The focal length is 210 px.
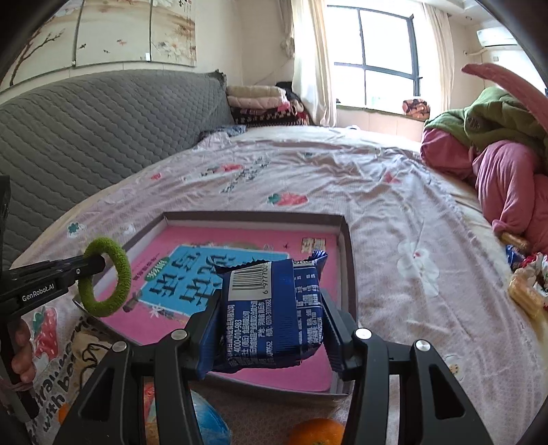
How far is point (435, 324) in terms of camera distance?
0.151 m

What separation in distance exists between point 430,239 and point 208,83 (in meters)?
1.752

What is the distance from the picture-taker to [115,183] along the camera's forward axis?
2.255 ft

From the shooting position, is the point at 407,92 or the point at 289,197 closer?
the point at 289,197

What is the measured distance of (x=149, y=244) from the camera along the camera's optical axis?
30.6 centimetres

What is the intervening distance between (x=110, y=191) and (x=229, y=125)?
4.391ft

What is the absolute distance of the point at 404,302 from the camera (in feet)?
0.590

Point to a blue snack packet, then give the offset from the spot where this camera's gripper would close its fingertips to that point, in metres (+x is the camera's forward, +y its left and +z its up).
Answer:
(274, 312), offset (-0.040, 0.000, 0.005)

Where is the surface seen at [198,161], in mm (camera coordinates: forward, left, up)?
(673, 259, 277)

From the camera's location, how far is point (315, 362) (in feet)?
0.459

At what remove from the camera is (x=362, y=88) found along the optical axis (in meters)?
2.403

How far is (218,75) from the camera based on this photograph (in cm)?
140.7

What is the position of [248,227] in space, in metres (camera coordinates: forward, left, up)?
(0.314, 0.035, 0.019)

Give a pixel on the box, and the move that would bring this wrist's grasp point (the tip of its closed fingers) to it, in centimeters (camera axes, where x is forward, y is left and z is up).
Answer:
(254,216), offset (17.8, 2.7, 7.1)

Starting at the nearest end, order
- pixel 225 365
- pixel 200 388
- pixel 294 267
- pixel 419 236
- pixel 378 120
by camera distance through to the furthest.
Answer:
pixel 225 365, pixel 294 267, pixel 200 388, pixel 419 236, pixel 378 120

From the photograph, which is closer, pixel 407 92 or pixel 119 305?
pixel 119 305

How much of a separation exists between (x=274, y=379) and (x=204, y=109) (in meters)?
1.589

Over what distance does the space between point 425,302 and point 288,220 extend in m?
0.210

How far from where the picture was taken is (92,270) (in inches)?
6.08
